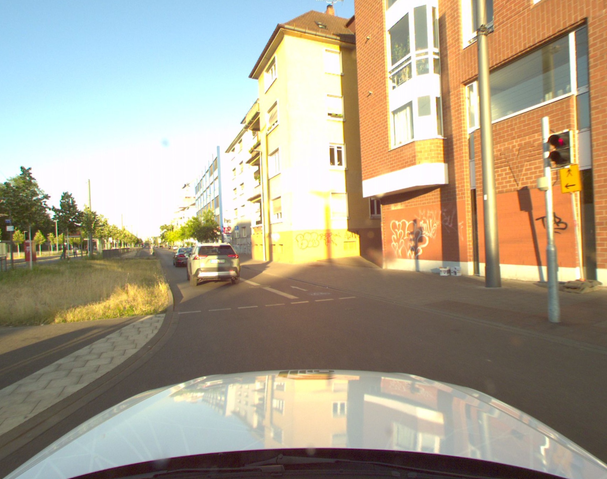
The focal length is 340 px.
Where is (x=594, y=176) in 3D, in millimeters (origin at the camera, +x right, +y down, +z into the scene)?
(7050, -1516, 8366)

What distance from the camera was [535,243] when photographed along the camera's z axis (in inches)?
383

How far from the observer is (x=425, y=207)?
1350 cm

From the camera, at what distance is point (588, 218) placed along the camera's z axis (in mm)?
8475

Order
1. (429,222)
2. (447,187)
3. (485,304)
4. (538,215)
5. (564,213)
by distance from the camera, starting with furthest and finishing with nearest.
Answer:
(429,222), (447,187), (538,215), (564,213), (485,304)

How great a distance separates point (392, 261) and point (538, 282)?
6.65 m

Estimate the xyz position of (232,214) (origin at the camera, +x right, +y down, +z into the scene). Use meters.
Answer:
(-10.40, -3.62, 50.07)

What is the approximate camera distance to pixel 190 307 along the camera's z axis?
827 centimetres

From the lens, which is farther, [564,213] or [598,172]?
[564,213]

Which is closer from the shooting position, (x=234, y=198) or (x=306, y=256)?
(x=306, y=256)

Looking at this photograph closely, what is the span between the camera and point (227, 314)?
7.27 meters

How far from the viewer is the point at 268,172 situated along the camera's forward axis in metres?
26.1

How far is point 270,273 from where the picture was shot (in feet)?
56.4

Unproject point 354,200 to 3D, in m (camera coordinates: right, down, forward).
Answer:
(3.54, -2.70, 24.01)

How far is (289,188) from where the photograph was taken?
22391 mm

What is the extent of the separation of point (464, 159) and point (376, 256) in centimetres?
1075

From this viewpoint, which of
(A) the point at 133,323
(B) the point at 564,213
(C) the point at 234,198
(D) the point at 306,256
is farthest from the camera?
(C) the point at 234,198

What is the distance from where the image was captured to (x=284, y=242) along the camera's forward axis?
77.6ft

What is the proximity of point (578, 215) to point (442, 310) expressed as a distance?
190 inches

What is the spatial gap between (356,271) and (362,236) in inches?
375

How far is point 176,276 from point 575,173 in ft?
53.4

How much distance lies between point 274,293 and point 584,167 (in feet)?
29.4

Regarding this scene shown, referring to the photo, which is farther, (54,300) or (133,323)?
(54,300)
